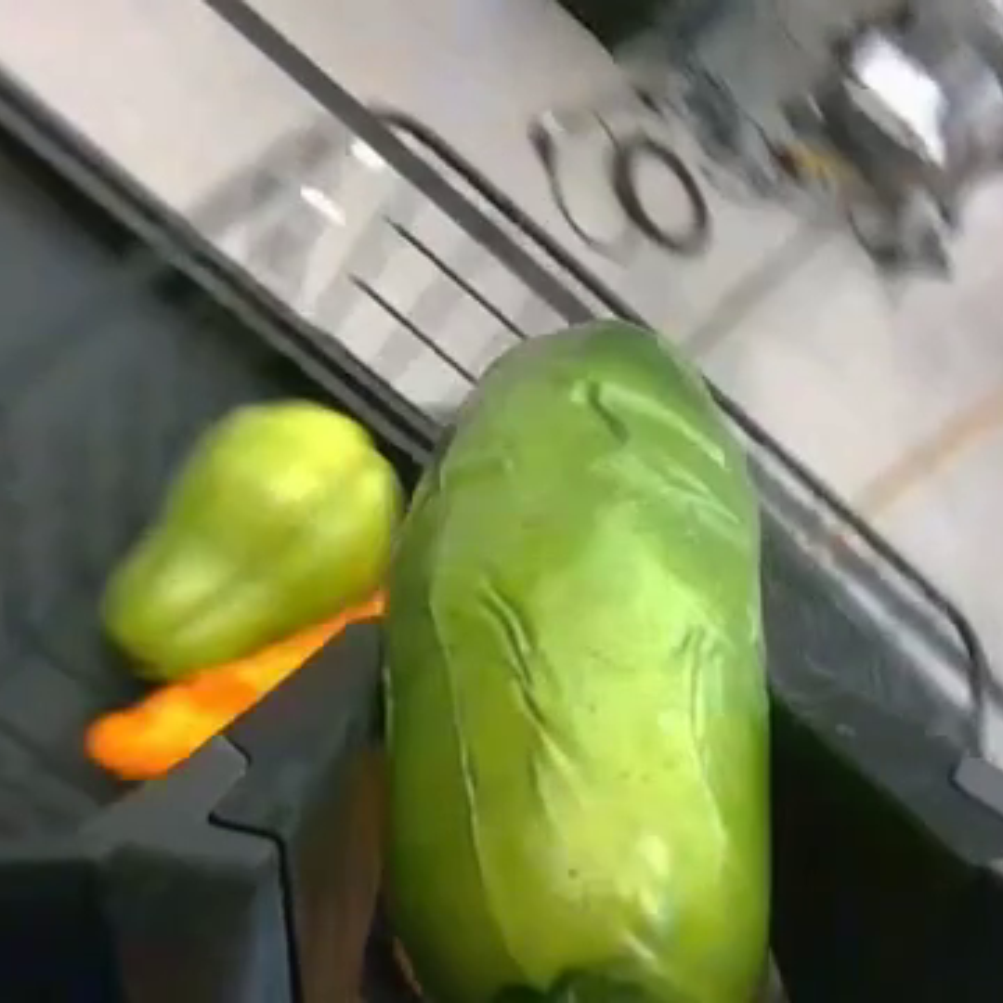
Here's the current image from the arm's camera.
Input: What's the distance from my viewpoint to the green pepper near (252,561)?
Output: Roughly 277 millimeters.
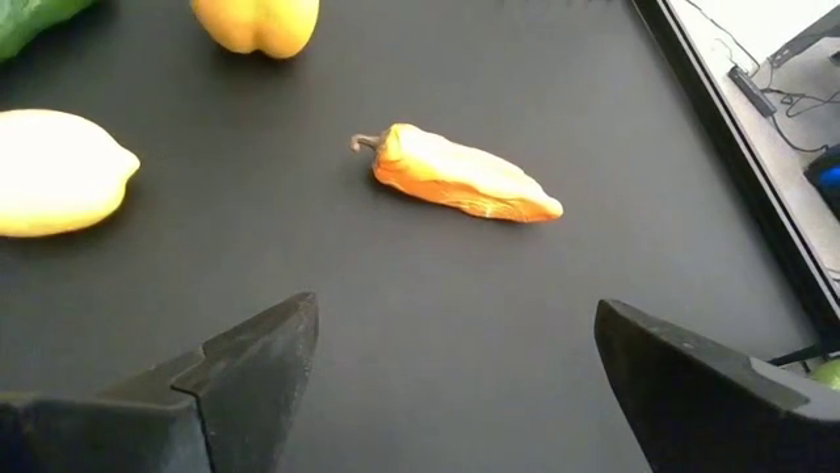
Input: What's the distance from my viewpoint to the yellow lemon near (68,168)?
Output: Roughly 180 millimeters.
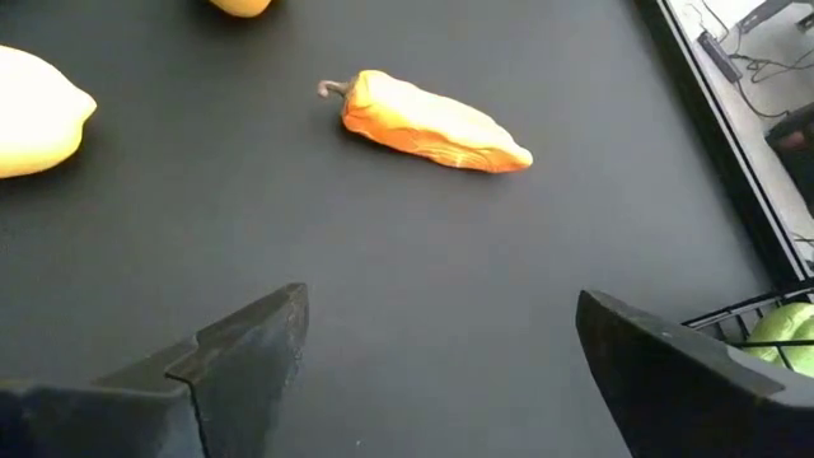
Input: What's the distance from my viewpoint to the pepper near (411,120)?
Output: Roughly 239 millimeters.
